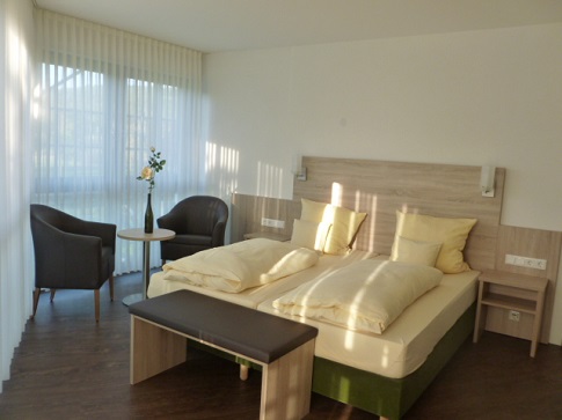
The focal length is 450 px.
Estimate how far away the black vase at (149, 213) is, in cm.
420.6
